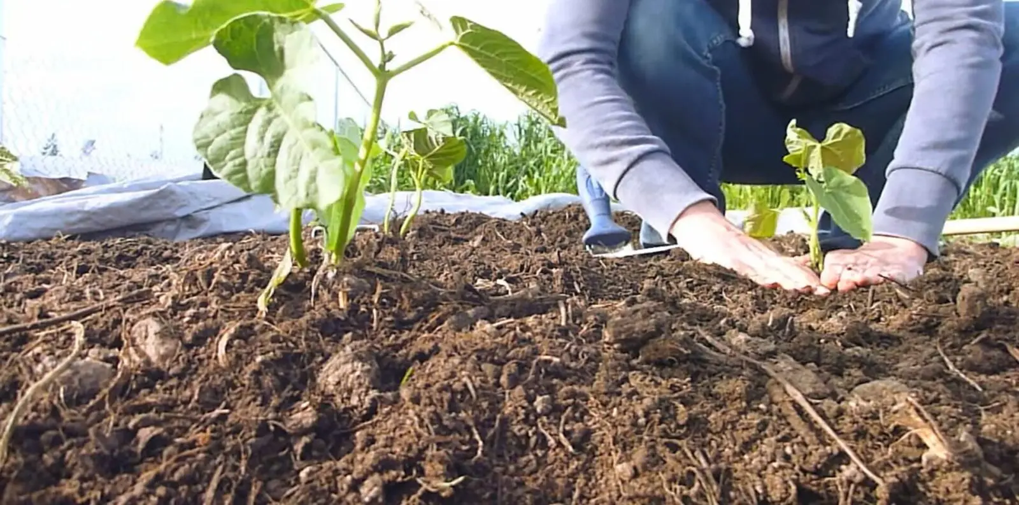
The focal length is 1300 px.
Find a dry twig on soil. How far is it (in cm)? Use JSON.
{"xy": [800, 402], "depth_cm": 51.4}
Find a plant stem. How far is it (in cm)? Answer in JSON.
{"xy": [361, 163], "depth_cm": 55.5}
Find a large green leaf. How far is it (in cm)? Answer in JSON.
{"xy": [271, 121], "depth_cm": 50.2}
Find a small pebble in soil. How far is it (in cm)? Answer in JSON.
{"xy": [351, 377], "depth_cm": 50.7}
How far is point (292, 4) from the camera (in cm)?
53.1
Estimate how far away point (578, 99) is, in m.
0.830
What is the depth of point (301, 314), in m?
0.546
